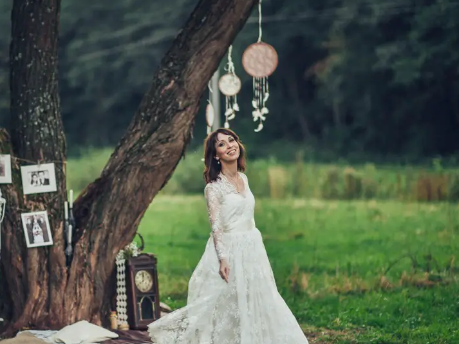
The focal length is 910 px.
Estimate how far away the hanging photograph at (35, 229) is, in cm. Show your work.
Edge pixels: (33, 211), (40, 246)
Physical size ≈ 32.1 cm
Size in the image = √((40 - 33)² + (246 - 211)²) = 36 px
Distance = focal length × physical size / size in the image = 910 × 32.1 / 36 = 811.4 cm
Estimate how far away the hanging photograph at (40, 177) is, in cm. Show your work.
Edge pixels: (21, 180), (55, 176)
Physical size ≈ 31.2 cm
Size in the image = √((55 - 21)² + (180 - 176)²) = 34 px
Distance = focal length × physical size / size in the image = 910 × 31.2 / 34 = 835.1 cm
